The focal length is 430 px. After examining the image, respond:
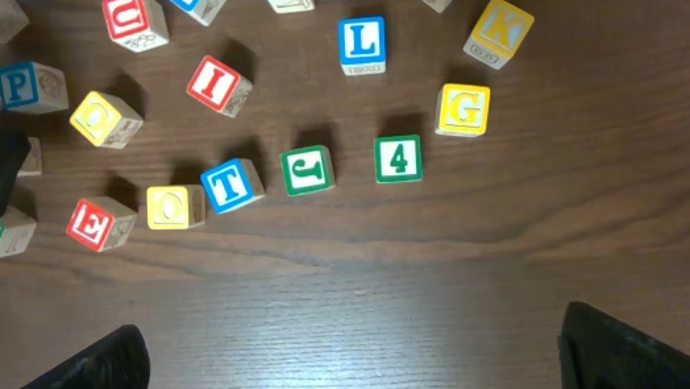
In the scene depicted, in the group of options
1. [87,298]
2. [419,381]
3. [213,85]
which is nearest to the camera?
[213,85]

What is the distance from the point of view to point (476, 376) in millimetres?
314

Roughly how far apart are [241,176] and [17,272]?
21.8cm

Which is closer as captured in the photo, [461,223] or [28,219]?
[461,223]

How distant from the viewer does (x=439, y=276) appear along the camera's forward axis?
0.313 meters

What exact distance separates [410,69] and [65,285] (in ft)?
1.051

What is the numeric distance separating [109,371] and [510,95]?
29.5cm

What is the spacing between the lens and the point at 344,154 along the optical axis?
0.316 metres

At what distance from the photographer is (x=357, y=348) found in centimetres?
32.1

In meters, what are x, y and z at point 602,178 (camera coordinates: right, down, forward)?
(0.181, -0.011, 0.301)

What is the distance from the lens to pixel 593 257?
30.3 centimetres

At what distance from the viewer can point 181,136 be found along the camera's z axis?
0.327m

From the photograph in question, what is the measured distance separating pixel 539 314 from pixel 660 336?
3.31 inches

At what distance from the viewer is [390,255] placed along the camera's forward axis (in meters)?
0.316

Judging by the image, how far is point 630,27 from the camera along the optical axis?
0.295 metres

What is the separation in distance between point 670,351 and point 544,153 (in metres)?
0.256

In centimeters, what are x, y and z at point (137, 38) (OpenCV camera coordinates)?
(-14.9, -11.2, 30.3)

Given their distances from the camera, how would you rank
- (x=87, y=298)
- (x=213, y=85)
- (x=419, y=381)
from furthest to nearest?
(x=87, y=298), (x=419, y=381), (x=213, y=85)

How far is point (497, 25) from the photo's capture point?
0.896 feet

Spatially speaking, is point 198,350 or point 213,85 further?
point 198,350

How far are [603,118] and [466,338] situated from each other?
184mm

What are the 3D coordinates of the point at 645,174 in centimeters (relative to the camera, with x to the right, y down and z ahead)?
(21.0, -1.4, 29.8)
